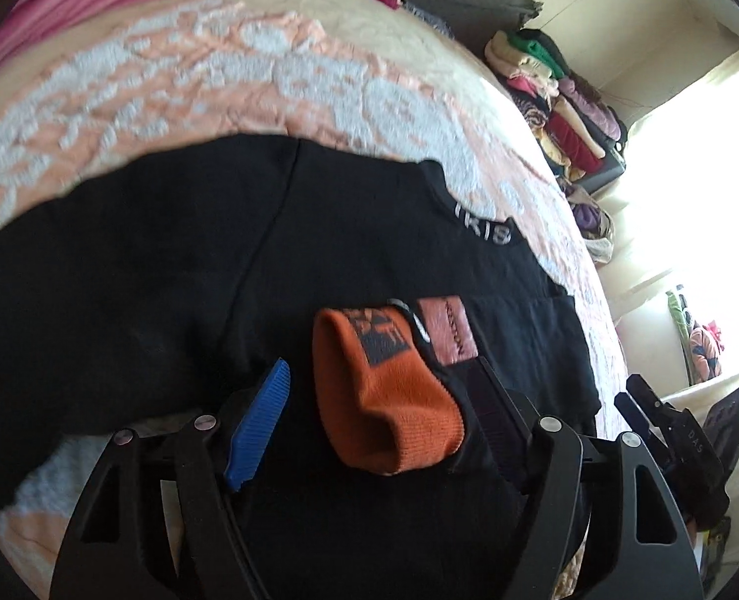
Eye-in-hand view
The distance from the camera to the surface at (x=197, y=75) is 18.0cm.
Measured in 3D, the distance from the surface at (x=130, y=233) to the surface at (x=258, y=101) is 16.5cm.
Comparing how far the surface at (x=258, y=101) and the surface at (x=298, y=328) are from the camera, the nearer is the surface at (x=298, y=328).
The distance of the surface at (x=298, y=328) from the surface at (x=497, y=337) is about 16.1cm.
